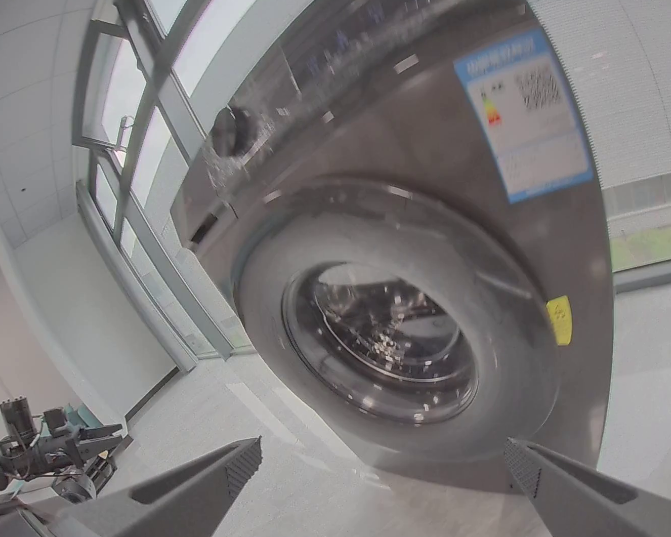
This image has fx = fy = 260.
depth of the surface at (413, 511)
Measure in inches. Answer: The camera sees the surface at (413, 511) at a depth of 17.7 inches.
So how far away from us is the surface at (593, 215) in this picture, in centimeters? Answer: The camera sees the surface at (593, 215) at a depth of 13.7 centimeters.
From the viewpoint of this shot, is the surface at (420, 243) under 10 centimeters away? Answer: No
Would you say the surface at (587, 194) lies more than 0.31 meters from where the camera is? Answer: No
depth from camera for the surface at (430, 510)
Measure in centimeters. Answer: The surface at (430, 510) is at a depth of 42.9 centimeters.
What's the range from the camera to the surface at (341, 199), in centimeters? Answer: The camera sees the surface at (341, 199) at a depth of 26.5 centimeters.
